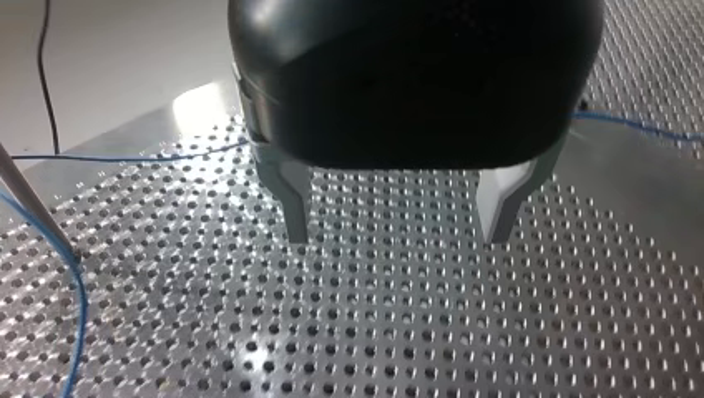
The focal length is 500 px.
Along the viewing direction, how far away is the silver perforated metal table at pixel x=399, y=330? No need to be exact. The silver perforated metal table at pixel x=399, y=330 sits 15 inches from the camera.
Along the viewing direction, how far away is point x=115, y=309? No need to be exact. Point x=115, y=309 sits 15 inches from the camera.
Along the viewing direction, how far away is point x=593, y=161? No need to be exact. Point x=593, y=161 sits 19 inches from the camera.
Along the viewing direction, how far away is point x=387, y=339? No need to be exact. Point x=387, y=339 sits 15 inches from the camera.
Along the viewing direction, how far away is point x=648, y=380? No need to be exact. Point x=648, y=380 sits 14 inches from the camera.
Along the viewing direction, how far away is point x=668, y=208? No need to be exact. Point x=668, y=208 sits 18 inches from the camera.
